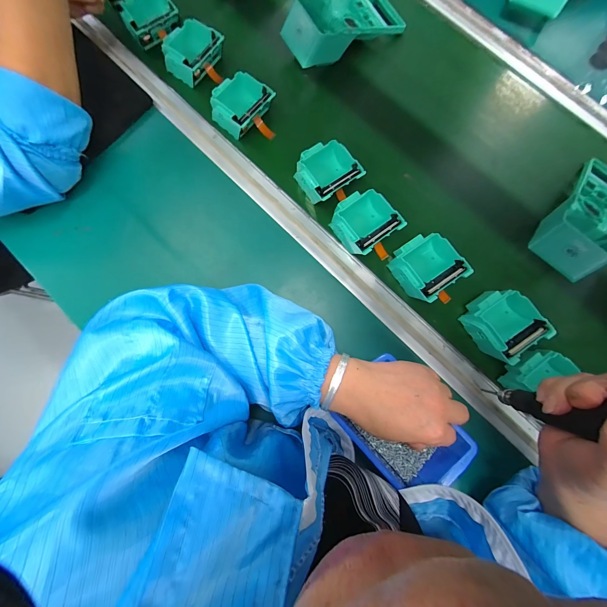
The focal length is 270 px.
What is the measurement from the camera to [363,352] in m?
0.362

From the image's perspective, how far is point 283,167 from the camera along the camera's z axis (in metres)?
0.408

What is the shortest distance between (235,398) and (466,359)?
12.00 inches

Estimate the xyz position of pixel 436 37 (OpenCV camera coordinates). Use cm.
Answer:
(21.9, -43.8, 44.5)

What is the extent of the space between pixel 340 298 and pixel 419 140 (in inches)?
10.59

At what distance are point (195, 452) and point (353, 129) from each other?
45.4cm

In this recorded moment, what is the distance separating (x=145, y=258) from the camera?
376 mm

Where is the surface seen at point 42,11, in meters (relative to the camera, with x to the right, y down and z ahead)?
(-0.280, -0.314, 0.291)

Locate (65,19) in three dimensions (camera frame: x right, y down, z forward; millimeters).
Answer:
(-274, -326, 311)

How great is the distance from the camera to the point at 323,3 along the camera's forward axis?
41.3 centimetres

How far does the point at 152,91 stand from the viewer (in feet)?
1.375

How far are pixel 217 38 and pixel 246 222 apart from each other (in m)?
0.278

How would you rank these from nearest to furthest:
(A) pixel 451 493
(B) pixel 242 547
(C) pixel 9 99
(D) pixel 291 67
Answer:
(B) pixel 242 547, (A) pixel 451 493, (C) pixel 9 99, (D) pixel 291 67

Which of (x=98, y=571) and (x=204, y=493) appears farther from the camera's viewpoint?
(x=204, y=493)

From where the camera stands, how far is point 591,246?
329mm

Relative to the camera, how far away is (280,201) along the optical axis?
0.396 meters

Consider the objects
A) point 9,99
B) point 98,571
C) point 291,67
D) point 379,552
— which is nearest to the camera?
point 379,552

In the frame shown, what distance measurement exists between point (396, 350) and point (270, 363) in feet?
0.628

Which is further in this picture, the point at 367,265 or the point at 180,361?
the point at 367,265

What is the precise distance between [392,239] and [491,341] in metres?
0.182

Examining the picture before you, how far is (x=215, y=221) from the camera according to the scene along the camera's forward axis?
1.265 feet

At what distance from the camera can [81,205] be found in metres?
0.398

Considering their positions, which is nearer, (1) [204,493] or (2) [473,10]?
(1) [204,493]
